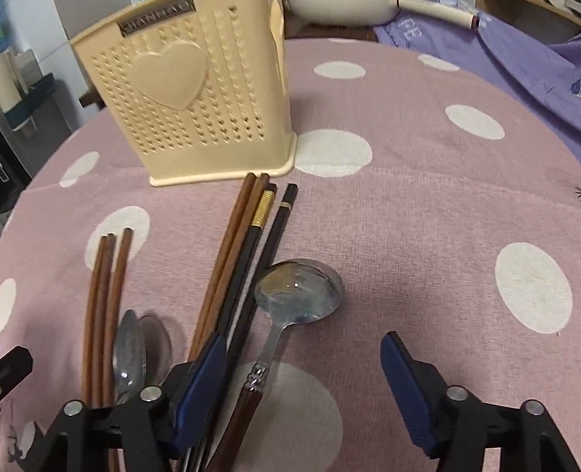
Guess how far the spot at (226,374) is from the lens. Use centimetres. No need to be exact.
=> 14 cm.
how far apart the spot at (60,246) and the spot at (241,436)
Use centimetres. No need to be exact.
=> 25 cm.
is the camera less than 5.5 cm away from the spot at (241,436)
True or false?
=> False.
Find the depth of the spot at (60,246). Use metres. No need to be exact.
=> 0.22 m.
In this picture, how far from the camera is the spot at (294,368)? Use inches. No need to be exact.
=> 5 in.
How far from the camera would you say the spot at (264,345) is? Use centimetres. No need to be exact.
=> 14 cm.
